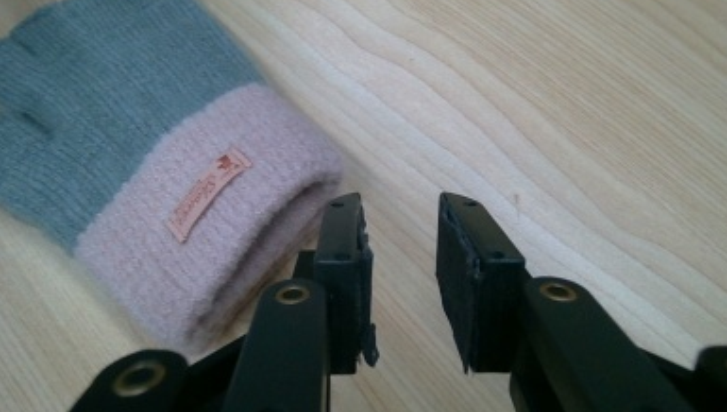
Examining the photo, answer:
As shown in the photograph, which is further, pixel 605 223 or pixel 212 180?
pixel 605 223

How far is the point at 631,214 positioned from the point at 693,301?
37mm

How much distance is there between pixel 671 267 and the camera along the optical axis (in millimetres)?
155

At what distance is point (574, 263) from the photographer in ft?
0.512

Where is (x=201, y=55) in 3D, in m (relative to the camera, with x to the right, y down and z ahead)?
(-0.066, -0.061, 0.165)

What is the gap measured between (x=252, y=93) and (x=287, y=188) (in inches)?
1.65

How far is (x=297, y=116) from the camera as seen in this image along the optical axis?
0.465 ft

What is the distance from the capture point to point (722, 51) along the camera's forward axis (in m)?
0.182

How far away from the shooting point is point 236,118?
0.134 meters

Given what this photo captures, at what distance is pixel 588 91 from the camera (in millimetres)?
177

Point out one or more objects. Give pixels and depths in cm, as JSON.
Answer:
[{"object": "pink cuff", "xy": [221, 227], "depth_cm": 12.0}]

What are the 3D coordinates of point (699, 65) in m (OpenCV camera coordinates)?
(0.150, -0.063, 0.180)

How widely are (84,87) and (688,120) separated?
0.251 metres

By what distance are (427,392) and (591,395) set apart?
0.342 ft

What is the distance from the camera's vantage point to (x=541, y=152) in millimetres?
169

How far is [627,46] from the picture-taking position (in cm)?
18.4

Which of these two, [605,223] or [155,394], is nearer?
[155,394]
